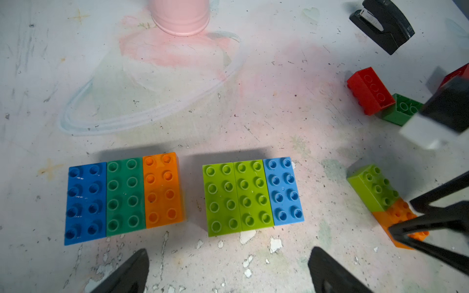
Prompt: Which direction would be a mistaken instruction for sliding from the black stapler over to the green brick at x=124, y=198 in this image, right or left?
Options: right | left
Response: right

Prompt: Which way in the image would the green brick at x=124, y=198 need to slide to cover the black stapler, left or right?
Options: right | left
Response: right

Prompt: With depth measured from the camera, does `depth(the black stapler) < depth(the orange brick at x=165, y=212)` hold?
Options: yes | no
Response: no

